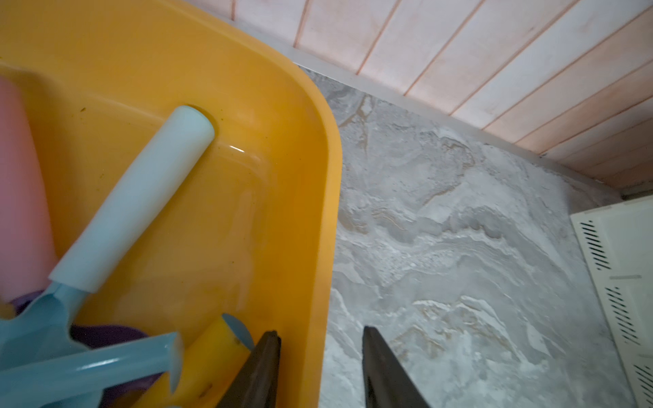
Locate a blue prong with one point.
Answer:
(88, 368)

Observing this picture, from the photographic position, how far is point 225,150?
0.526ft

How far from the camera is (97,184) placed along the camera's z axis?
128mm

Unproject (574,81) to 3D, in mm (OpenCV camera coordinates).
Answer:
(289, -136, 260)

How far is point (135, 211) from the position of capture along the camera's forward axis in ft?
0.402

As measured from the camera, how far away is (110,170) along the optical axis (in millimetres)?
132

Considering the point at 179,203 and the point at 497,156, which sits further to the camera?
the point at 497,156

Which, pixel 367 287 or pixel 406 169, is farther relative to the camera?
pixel 406 169

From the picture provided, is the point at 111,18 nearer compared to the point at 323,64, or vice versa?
the point at 111,18

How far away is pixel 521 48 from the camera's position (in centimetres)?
23.3

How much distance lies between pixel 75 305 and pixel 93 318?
0.013 metres

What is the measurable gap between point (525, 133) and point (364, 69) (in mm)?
263

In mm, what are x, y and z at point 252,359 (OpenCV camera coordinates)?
(-23, 47, 76)

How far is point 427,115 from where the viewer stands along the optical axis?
0.287 m

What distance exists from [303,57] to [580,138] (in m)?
0.417

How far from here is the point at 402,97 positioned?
0.933 feet

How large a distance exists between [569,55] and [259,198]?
1.120ft

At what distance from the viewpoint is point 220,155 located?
15.8cm
